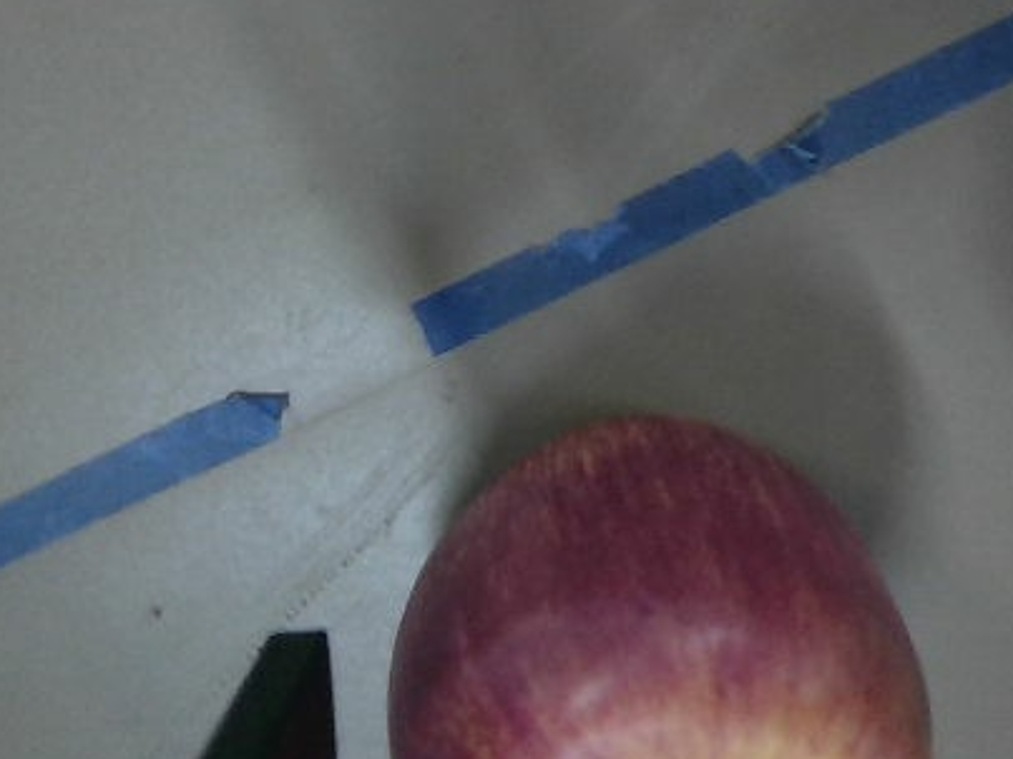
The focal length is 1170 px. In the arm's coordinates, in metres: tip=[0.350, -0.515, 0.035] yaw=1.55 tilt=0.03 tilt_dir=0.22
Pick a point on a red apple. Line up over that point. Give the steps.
Red apple: pixel (652, 642)
Where the gripper would land: (679, 649)
Gap right in the picture: about -0.004 m
Gap up in the picture: about 0.011 m
Picture right, in the arm's axes = (cos(yaw), sin(yaw)) = (cos(1.55), sin(1.55)) = (0.021, 1.000)
Picture up, in the arm's axes = (-sin(yaw), cos(yaw)) = (-1.000, 0.021)
Move = gap right * picture right + gap up * picture up = -0.004 * (0.021, 1.000) + 0.011 * (-1.000, 0.021) = (-0.011, -0.004) m
Goal = tip + move = (0.350, -0.515) + (-0.011, -0.004) = (0.339, -0.519) m
Length of the move = sqrt((-0.011)^2 + (-0.004)^2) = 0.012 m
Lined up already (within 0.02 m)? 0.012 < 0.02, so yes
